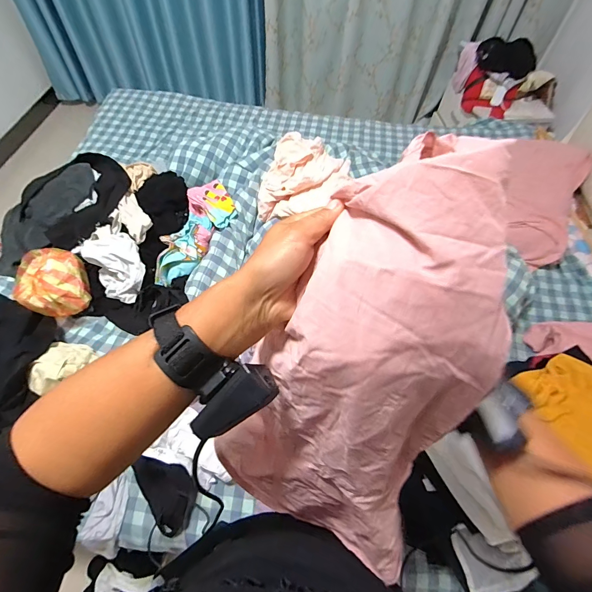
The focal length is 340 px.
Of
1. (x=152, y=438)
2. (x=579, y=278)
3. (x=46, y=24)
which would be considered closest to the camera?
(x=152, y=438)

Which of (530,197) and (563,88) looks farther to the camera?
(563,88)

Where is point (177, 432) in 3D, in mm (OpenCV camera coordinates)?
(-289, 334, 821)

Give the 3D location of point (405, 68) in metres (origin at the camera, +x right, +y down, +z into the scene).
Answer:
(0.613, -1.272, 1.874)

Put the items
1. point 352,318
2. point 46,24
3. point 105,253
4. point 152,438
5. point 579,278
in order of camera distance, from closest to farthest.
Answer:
1. point 352,318
2. point 152,438
3. point 105,253
4. point 579,278
5. point 46,24

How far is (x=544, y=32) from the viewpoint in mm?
1727

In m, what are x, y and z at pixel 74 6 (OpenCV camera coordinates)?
(-1.268, -1.658, 1.918)

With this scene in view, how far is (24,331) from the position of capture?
2.688 feet

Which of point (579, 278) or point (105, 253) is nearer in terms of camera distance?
point (105, 253)

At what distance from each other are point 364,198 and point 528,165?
4.225 feet

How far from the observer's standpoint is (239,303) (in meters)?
0.25

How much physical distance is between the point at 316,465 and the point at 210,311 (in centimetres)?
18.3

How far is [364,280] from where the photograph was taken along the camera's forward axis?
0.727ft

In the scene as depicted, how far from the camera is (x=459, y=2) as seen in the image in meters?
1.66

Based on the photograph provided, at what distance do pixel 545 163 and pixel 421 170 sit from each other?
4.406 ft

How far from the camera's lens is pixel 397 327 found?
0.709 feet

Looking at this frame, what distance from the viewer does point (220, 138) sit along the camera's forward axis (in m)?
1.23

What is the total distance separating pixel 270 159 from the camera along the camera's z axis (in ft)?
3.58

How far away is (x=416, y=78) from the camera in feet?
6.26

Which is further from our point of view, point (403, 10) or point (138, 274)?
point (403, 10)

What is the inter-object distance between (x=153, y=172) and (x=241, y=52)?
1.34 metres

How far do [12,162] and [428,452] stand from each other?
273.8 centimetres

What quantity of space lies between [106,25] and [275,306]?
102.75 inches
